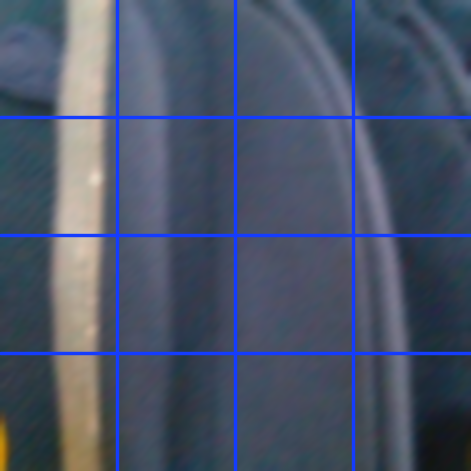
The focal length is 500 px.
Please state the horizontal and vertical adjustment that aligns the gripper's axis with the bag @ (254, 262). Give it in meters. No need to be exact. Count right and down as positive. 0.00, -0.03
